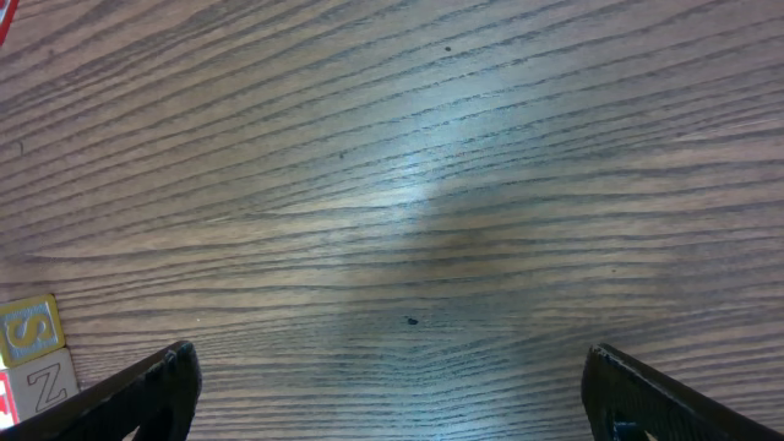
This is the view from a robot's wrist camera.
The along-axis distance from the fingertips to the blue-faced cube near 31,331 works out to 0.083 m.
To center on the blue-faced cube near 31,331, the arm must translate left.
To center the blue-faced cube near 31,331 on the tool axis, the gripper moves 0.180 m to the left and 0.062 m down.
